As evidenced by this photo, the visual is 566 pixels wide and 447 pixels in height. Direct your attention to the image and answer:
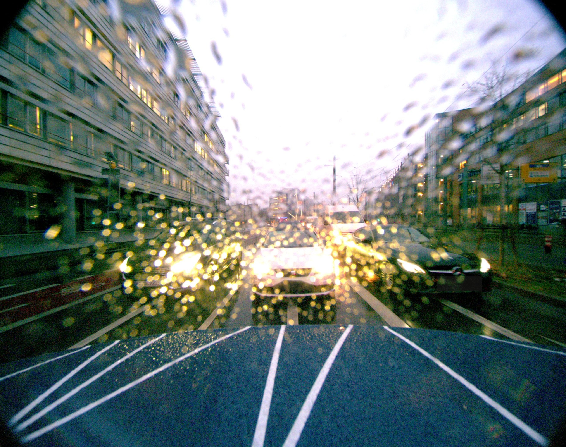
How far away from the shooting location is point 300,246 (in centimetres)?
576

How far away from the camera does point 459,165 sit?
1889 inches

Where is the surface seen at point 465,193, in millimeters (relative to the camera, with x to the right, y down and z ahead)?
(19255, -3419, 21119)

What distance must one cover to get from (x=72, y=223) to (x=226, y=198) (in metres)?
39.5

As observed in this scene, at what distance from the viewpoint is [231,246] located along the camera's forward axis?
21.3 feet

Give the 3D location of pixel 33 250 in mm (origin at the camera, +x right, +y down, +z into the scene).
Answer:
(-12219, 1211, 9702)

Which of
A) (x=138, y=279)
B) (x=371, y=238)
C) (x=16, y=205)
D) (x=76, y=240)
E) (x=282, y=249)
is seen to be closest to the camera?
(x=138, y=279)

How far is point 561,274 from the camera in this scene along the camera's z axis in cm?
623

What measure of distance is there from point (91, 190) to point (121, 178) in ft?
6.44

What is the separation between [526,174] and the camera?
20517 millimetres

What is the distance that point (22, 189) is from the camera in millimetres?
9760

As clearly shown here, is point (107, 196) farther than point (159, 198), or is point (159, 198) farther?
point (159, 198)

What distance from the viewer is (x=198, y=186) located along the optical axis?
30.3 m

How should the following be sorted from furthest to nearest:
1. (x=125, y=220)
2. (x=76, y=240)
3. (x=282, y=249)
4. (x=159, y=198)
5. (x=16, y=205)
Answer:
(x=159, y=198)
(x=125, y=220)
(x=76, y=240)
(x=16, y=205)
(x=282, y=249)

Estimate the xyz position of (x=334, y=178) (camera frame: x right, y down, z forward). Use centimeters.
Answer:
(618, -581, 2437)

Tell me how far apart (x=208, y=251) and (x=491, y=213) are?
5383cm

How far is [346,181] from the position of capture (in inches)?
670

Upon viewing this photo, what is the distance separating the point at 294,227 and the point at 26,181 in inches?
559

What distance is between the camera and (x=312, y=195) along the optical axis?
54176mm

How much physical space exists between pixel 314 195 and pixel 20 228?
49.8 m

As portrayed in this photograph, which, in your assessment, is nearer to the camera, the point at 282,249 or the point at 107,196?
the point at 282,249

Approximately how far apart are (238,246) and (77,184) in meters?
13.1

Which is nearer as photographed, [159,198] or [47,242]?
[47,242]
